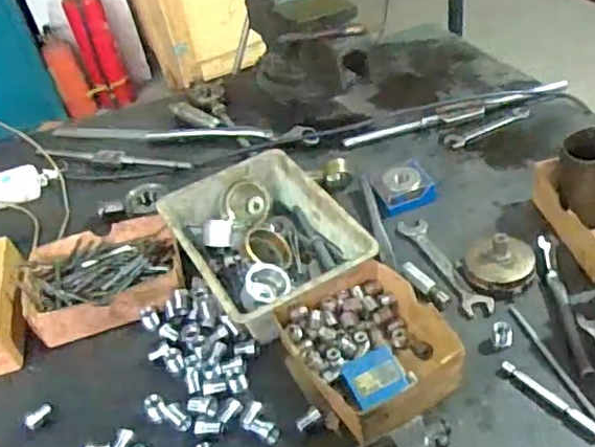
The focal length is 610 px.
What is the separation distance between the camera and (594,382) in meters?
0.56

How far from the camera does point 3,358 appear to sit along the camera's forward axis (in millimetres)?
663

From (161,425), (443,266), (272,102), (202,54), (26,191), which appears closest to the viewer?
(161,425)

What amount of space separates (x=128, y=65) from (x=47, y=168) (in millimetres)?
1707

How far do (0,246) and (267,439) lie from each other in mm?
407

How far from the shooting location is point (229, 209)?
0.80m

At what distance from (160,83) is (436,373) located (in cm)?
235.5

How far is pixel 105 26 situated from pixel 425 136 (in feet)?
5.80

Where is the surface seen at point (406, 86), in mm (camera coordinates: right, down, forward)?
(184, -231, 1023)

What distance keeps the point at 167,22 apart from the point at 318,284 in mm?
1811

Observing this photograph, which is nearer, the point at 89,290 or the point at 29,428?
the point at 29,428

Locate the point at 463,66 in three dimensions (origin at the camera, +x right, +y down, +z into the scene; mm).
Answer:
(299, -282, 1082)

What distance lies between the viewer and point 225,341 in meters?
0.67

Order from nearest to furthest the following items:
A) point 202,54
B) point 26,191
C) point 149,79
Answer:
point 26,191
point 202,54
point 149,79

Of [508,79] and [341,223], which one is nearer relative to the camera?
[341,223]

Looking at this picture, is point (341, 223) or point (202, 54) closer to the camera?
point (341, 223)

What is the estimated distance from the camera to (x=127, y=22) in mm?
2482

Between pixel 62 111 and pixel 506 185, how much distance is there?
7.129ft

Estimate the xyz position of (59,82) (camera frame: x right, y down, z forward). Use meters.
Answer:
(-0.887, -0.529, 2.416)

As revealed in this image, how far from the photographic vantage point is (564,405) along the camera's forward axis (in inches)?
21.28

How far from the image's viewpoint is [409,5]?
148.4 cm

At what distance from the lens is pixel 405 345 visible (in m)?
0.62

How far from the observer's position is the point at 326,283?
64.3 centimetres
